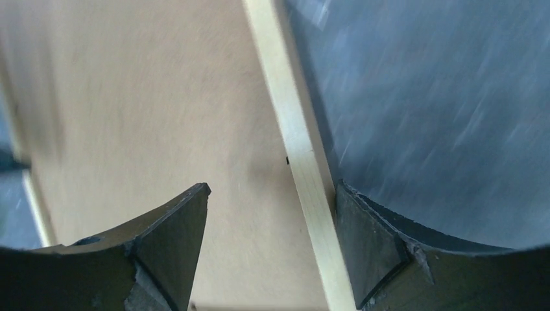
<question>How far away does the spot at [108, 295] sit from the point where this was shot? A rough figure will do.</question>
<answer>6 cm.</answer>
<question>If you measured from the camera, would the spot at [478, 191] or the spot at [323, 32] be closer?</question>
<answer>The spot at [478, 191].</answer>
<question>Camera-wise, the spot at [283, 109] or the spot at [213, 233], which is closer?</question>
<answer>The spot at [283, 109].</answer>
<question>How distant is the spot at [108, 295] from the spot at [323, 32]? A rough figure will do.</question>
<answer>14 cm.</answer>
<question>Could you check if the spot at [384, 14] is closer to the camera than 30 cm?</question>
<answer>Yes.</answer>
